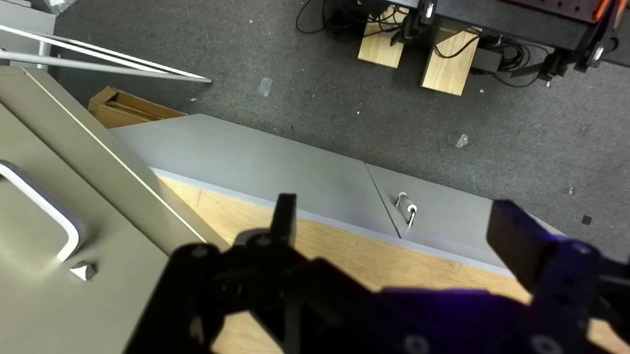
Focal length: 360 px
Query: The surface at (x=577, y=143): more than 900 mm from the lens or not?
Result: Yes
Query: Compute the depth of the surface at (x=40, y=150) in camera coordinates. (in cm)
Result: 44.1
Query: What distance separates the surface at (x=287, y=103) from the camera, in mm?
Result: 1358
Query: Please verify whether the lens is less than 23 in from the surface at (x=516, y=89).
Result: No
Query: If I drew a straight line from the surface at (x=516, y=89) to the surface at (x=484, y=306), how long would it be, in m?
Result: 1.477
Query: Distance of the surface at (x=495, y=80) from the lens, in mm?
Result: 1337
